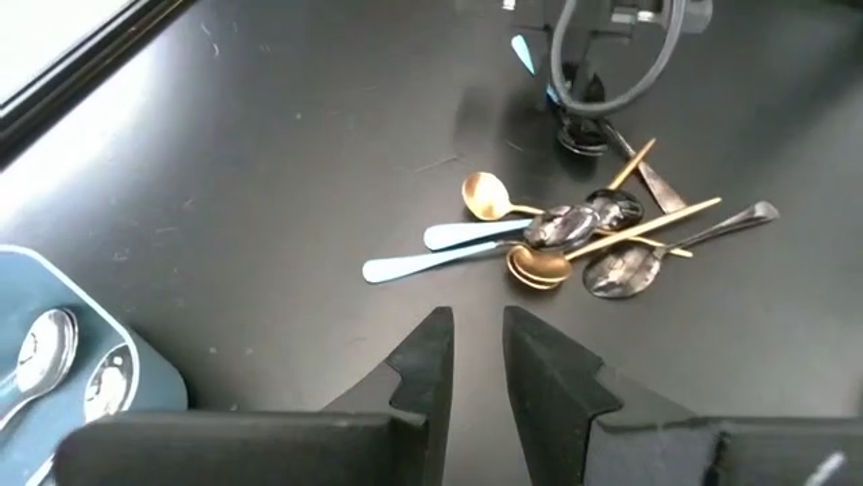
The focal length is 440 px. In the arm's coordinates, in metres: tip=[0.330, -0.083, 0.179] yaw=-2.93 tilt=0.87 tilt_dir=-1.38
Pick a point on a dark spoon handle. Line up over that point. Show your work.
Dark spoon handle: pixel (759, 213)
Spot straight below the gripper: (444, 426)
Error right in the picture: about 0.245 m
Error up in the picture: about 0.152 m
Picture right, in the arm's axes = (cos(yaw), sin(yaw)) = (cos(-2.93), sin(-2.93)) = (-0.978, -0.210)
Picture up, in the arm's axes = (-sin(yaw), cos(yaw)) = (0.210, -0.978)
Move = error right * picture right + error up * picture up = 0.245 * (-0.978, -0.210) + 0.152 * (0.210, -0.978) = (-0.208, -0.200) m
Goal = tip + move = (0.330, -0.083) + (-0.208, -0.200) = (0.122, -0.283) m
Length of the move = sqrt((-0.208)^2 + (-0.200)^2) = 0.289 m
Lined up before moving (within 0.02 m)? 0.289 >= 0.02, so no
